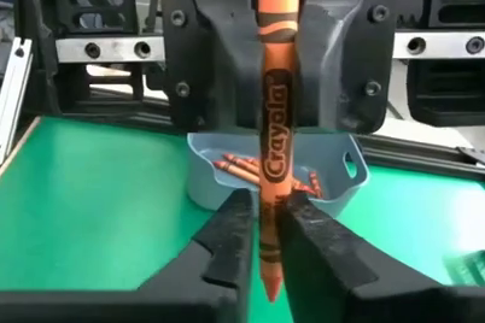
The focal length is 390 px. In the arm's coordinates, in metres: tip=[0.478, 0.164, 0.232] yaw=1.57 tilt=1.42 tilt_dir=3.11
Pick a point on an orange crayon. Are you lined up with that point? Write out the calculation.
Orange crayon: pixel (273, 111)
Going straight down, the gripper lands at: (271, 210)
Gap right in the picture ≈ -0.007 m
Gap up in the picture ≈ 0.001 m
Picture right, in the arm's axes = (cos(yaw), sin(yaw)) = (cos(1.57), sin(1.57)) = (0.001, 1.000)
Picture up, in the arm's axes = (-sin(yaw), cos(yaw)) = (-1.000, 0.001)
Move = gap right × picture right + gap up × picture up = -0.007 × (0.001, 1.000) + 0.001 × (-1.000, 0.001) = (-0.001, -0.007) m
Goal = tip + move = (0.478, 0.164) + (-0.001, -0.007) = (0.477, 0.157) m
Length of the move = √((-0.001)² + (-0.007)²) = 0.007 m
Lined up (within 0.02 m)? 0.007 < 0.02, so yes
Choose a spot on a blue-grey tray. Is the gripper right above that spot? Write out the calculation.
Blue-grey tray: pixel (212, 186)
Going straight down, the gripper lands at: (271, 210)
Gap right in the picture ≈ -0.001 m
Gap up in the picture ≈ 0.250 m
Picture right, in the arm's axes = (cos(yaw), sin(yaw)) = (cos(1.57), sin(1.57)) = (0.001, 1.000)
Picture up, in the arm's axes = (-sin(yaw), cos(yaw)) = (-1.000, 0.001)
Move = gap right × picture right + gap up × picture up = -0.001 × (0.001, 1.000) + 0.250 × (-1.000, 0.001) = (-0.250, -0.001) m
Goal = tip + move = (0.478, 0.164) + (-0.250, -0.001) = (0.228, 0.163) m
Length of the move = √((-0.250)² + (-0.001)²) = 0.250 m
Lined up (within 0.02 m)? 0.250 ≥ 0.02, so no
